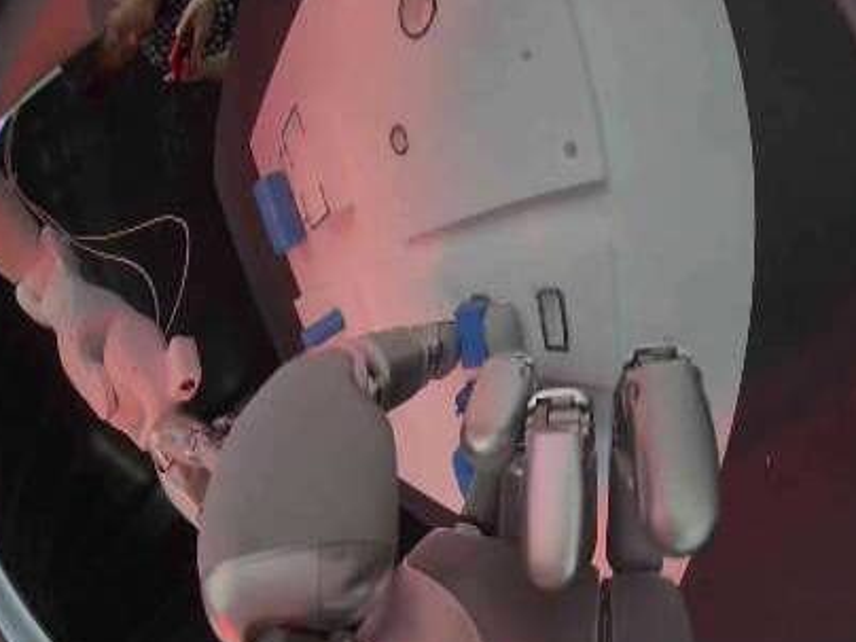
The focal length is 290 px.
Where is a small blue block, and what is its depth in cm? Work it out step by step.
Location: (274, 198)
Endpoints: (266, 176), (291, 245)
Apparent size = √((291 - 266)² + (245 - 176)²) = 73 px
Real size ≈ 5.8 cm
Depth = focal length × real size / apparent size = 290 × 5.8 / 73 = 23.0 cm
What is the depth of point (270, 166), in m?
0.24
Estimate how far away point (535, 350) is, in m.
0.13
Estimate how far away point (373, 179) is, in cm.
14.9
